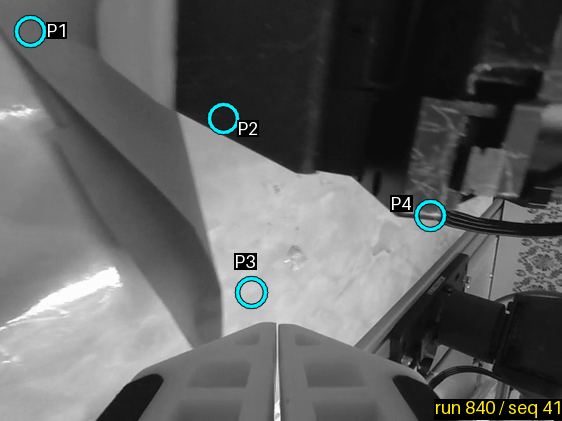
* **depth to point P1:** 3.5 inches
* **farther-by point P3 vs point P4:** 4.2 inches
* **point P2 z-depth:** 2.9 inches
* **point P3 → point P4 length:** 4.7 inches
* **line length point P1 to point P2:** 2.5 inches
